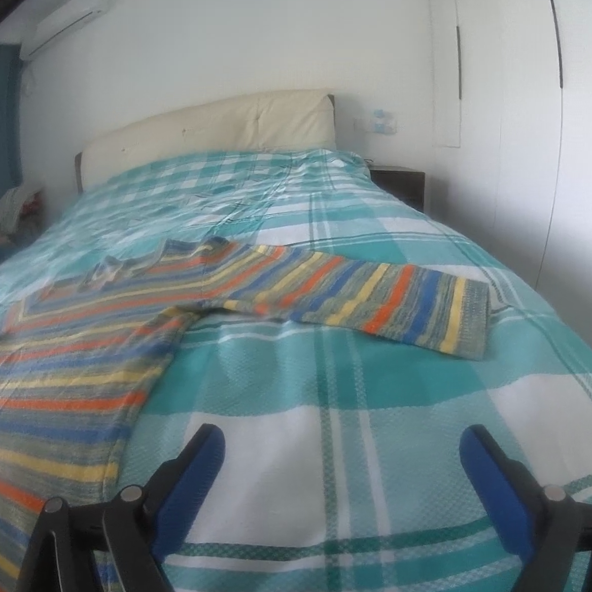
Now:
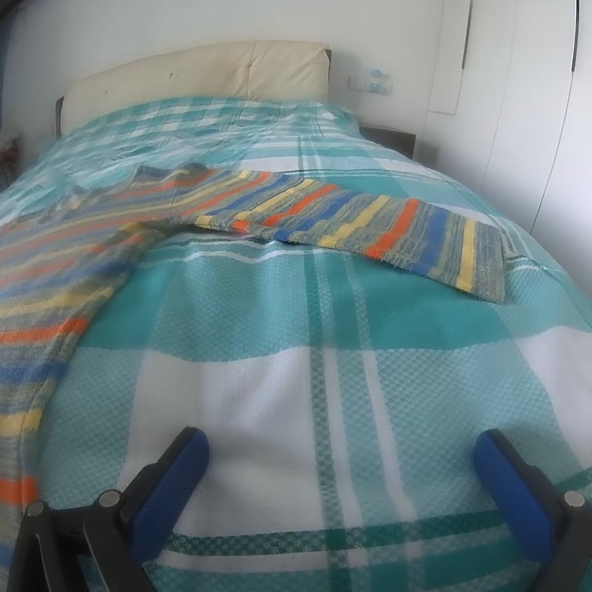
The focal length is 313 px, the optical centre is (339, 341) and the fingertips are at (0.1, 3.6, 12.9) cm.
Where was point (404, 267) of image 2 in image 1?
[396, 339]
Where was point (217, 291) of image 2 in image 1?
[246, 366]
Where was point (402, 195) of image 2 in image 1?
[401, 260]
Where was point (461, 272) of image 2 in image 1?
[447, 335]
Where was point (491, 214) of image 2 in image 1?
[484, 266]
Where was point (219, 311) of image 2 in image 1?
[248, 381]
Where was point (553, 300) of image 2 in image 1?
[531, 348]
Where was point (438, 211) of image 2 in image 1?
[431, 275]
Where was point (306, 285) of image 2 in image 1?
[316, 358]
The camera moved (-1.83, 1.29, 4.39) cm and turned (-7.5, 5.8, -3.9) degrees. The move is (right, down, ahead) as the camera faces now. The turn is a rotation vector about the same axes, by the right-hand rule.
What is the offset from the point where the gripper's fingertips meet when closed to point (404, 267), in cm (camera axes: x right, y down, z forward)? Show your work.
Same point in image 1: (396, 339)
Lens distortion: small
Corrected for the turn = (396, 339) rotated by (7.5, -5.8, 3.9) degrees = (365, 301)
Shift in x = 365 − 404 = -39 px
Pixels from centre = 365 − 339 = 26 px
Depth = (focal length × move right − pixels from centre × move ahead) ÷ shift = (313 × (-1.83) − 26 × 4.39) ÷ (-39) = (-572.79 − 114.14) ÷ (-39) = -686.93 ÷ (-39) = 17.6 cm
Right of the camera ≈ 3.8 cm
Down from the camera ≈ -4.3 cm
Offset = (right, down, depth) − fingertips = (3.8, -4.3, 17.6) − (0.1, 3.6, 12.9) = (3.7, -7.9, 4.7) cm
Is that point where the fingertips would close? no
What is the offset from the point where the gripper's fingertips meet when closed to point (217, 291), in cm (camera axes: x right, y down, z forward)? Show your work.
Same point in image 1: (246, 366)
Lens distortion: too large to triangulate
Depth ≈ 15.0 cm
Right of the camera ≈ -6.2 cm
Down from the camera ≈ -2.5 cm
Offset = (right, down, depth) − fingertips = (-6.2, -2.5, 15.0) − (0.1, 3.6, 12.9) = (-6.3, -6.1, 2.1) cm
Is that point where the fingertips would close? no
